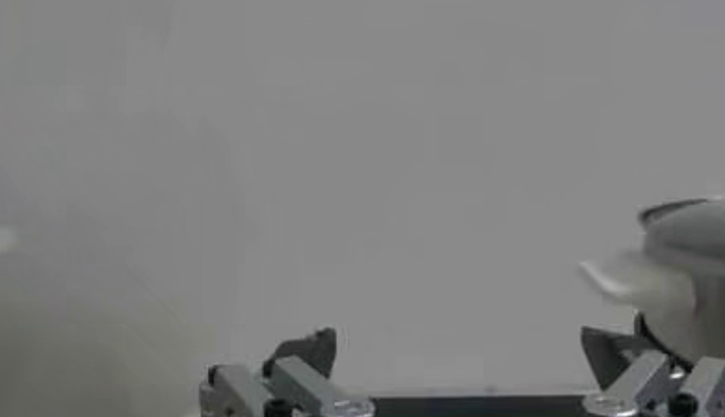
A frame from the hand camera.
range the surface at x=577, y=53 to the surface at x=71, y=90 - 521 mm
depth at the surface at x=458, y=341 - 651 mm
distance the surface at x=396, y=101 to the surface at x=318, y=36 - 103 mm
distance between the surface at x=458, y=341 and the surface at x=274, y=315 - 198 mm
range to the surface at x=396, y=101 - 630 mm
